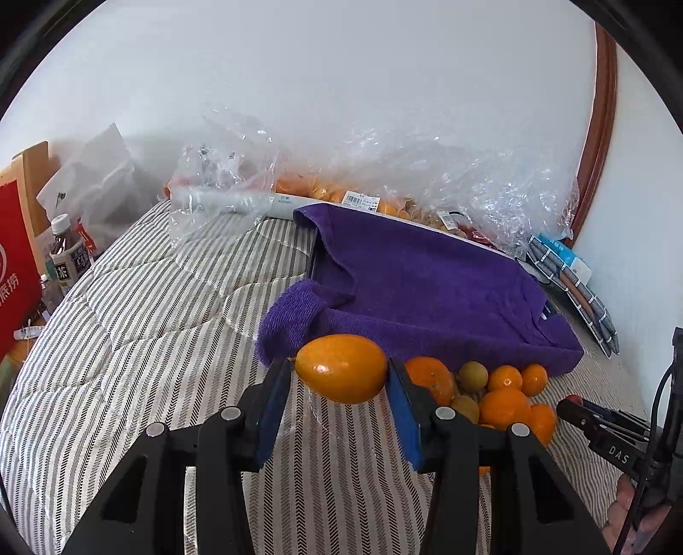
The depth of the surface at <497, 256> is 35.7 cm.
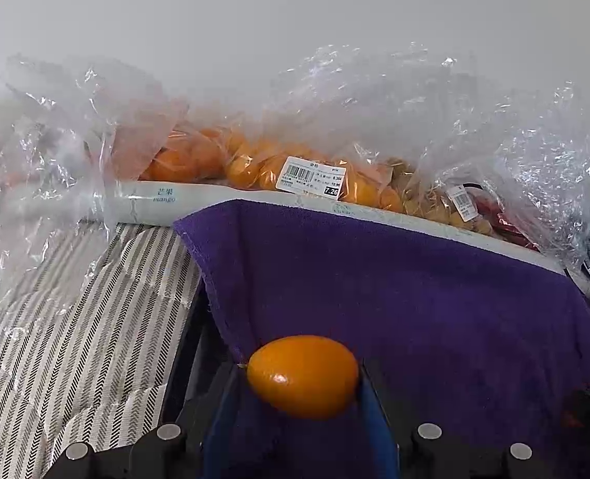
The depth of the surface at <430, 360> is 17.0 cm.
